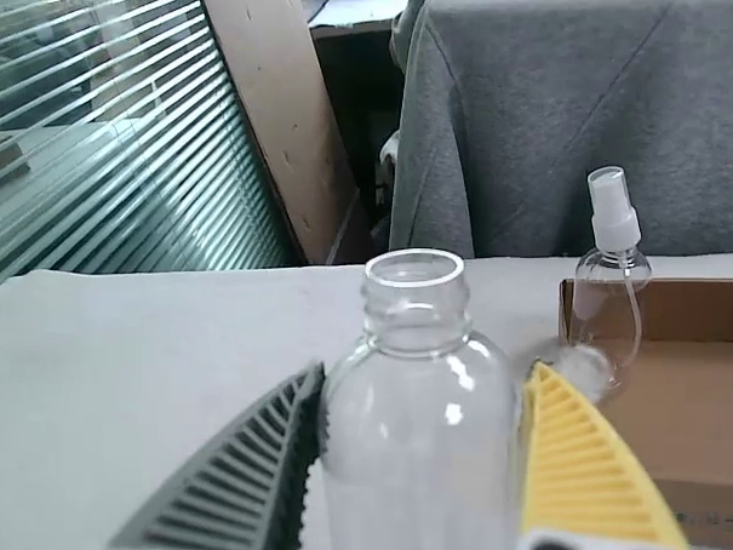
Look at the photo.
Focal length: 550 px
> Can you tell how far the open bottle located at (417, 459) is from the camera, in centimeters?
Its depth is about 11.1 centimeters.
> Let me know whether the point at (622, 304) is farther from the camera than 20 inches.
no
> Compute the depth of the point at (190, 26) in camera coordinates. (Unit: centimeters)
Depth: 102.6 centimeters.
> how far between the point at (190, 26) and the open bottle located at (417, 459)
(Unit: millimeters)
Just about 1095 millimeters.
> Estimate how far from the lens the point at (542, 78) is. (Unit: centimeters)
46.4 centimeters.
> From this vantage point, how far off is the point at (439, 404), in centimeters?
11.1 centimeters.
